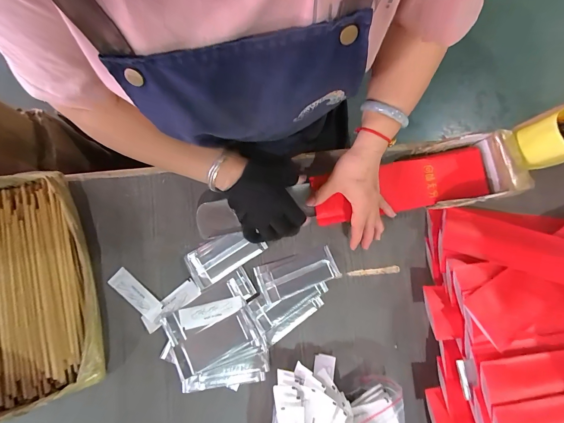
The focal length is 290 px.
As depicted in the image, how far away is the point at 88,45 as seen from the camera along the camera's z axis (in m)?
0.230

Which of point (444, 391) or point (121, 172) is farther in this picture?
point (121, 172)

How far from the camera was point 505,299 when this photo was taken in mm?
405

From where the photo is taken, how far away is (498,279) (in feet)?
1.369

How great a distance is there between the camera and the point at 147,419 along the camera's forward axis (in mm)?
419

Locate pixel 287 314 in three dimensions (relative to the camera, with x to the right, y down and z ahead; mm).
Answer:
(8, 160, 443)

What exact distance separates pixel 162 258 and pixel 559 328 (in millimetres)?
592

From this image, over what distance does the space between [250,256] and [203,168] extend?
154 millimetres

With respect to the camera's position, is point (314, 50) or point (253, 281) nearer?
point (314, 50)

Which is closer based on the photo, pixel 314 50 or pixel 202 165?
pixel 314 50

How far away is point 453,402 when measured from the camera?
0.397 metres

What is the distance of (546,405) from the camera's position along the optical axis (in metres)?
0.381

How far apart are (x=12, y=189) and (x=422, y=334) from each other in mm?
674

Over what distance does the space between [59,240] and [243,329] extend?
0.292 meters

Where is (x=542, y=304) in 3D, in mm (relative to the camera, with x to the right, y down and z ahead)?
(375, 133, 410)

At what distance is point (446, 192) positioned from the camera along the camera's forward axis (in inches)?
18.62

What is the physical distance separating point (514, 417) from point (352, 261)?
0.920 feet

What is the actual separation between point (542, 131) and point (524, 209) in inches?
6.74

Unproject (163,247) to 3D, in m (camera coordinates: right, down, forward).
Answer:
(-0.188, 0.058, 0.452)

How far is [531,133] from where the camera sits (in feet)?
1.370

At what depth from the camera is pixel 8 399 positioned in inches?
15.23
